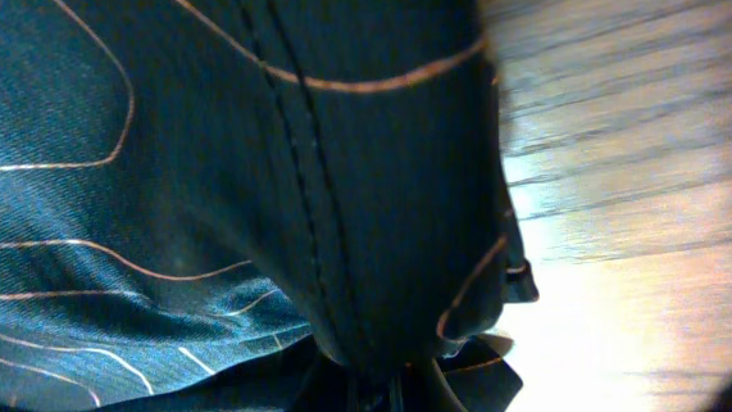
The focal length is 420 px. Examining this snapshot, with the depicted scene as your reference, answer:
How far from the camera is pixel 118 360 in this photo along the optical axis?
0.369ft

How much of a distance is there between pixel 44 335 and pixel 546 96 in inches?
4.78

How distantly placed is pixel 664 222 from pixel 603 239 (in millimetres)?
10

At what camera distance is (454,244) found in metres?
0.072

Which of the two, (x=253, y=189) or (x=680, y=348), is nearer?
(x=253, y=189)

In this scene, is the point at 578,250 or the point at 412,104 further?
the point at 578,250

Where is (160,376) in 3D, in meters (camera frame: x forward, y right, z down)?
(0.119, -0.058, 0.048)

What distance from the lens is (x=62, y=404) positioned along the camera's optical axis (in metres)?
0.139

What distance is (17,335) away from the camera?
10.3cm

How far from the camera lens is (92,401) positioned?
0.135m

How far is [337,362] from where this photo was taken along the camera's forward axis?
0.080m

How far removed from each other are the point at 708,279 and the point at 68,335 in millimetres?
144

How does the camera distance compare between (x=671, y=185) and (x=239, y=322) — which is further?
(x=239, y=322)

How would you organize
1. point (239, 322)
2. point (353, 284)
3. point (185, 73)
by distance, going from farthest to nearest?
point (239, 322) > point (353, 284) > point (185, 73)

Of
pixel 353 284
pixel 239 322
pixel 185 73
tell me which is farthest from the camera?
pixel 239 322

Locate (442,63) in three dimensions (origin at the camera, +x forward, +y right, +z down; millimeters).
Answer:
(52, 10, -18)

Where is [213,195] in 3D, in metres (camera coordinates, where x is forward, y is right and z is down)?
(0.069, -0.025, -0.002)

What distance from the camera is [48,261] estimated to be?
8.2cm

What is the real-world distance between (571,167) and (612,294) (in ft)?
0.135

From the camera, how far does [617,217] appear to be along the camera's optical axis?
0.072 meters

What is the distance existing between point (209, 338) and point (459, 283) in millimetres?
62

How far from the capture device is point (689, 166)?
64mm
